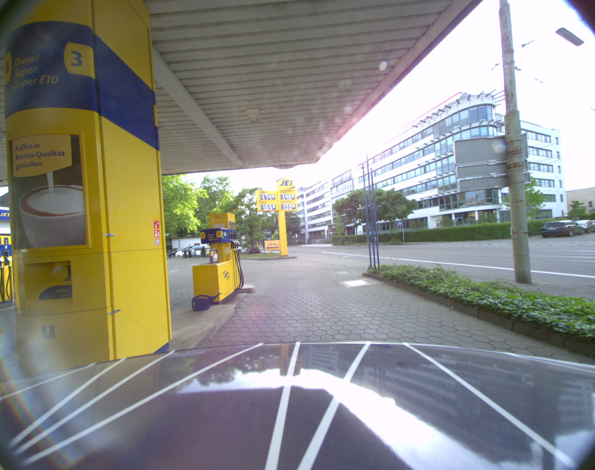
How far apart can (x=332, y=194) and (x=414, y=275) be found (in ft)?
196

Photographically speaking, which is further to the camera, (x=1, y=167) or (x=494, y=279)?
(x=494, y=279)

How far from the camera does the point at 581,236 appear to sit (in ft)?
66.7

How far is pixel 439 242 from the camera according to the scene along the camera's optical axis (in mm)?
26929

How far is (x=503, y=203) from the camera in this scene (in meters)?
29.3

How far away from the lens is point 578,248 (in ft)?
44.1

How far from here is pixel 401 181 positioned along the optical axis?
41.9 meters

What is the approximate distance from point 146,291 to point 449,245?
86.4 feet

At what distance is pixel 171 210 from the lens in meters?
34.3

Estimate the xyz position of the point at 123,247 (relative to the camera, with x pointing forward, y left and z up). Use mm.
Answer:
(2183, 1833, -102)

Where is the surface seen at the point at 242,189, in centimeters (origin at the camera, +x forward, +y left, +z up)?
(2696, 728, 617)

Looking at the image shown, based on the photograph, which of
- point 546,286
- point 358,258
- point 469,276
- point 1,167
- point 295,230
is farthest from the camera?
point 295,230

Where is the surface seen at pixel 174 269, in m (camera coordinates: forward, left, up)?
(16.72, 9.91, -2.53)

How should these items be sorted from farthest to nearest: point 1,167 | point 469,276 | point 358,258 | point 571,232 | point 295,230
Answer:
point 295,230, point 571,232, point 358,258, point 469,276, point 1,167

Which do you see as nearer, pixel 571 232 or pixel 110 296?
pixel 110 296

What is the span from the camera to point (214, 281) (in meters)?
4.56

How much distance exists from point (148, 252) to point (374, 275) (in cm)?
734

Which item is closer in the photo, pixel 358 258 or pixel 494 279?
pixel 494 279

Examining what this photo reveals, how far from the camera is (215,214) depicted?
27.9 meters

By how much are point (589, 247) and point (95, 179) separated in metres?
23.7

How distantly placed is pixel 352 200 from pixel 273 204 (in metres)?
17.8

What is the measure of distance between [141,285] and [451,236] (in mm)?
31768

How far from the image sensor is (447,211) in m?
34.2
